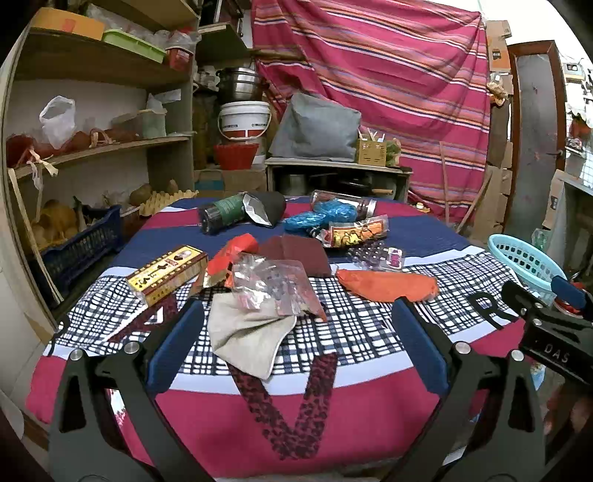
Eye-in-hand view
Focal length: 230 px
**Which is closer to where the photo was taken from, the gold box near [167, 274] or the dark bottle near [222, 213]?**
the gold box

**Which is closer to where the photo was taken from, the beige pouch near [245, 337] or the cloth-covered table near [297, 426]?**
the cloth-covered table

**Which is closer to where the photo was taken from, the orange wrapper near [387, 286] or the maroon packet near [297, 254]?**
the orange wrapper

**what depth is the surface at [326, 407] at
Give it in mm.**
approximately 139mm

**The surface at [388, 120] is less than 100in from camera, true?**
yes

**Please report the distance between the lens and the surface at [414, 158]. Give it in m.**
approximately 1.436m

